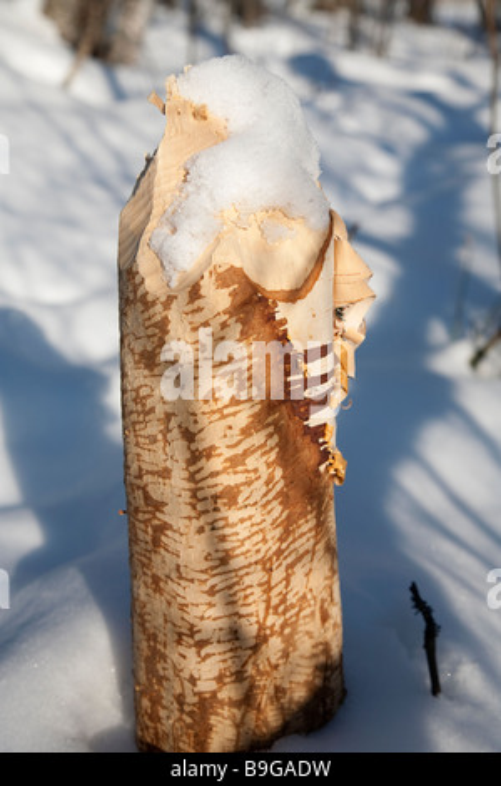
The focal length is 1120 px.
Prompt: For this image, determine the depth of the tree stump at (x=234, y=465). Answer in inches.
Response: 25

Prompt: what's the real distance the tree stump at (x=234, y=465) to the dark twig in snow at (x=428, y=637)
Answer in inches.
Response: 7

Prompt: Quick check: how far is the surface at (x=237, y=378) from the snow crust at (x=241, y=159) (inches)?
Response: 5

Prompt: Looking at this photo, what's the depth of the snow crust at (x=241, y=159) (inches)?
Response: 24

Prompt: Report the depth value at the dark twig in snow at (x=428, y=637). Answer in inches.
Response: 28

